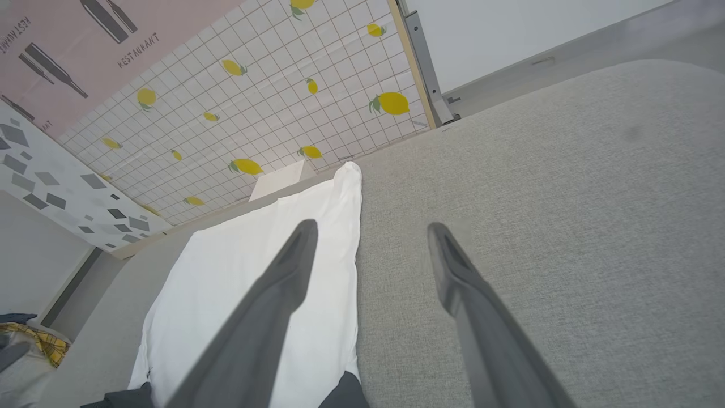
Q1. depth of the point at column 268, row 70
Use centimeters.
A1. Approximately 81.7 cm.

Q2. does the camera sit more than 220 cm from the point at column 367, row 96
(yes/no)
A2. No.

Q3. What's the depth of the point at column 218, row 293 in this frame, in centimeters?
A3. Approximately 36.9 cm.

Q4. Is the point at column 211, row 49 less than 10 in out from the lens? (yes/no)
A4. No.

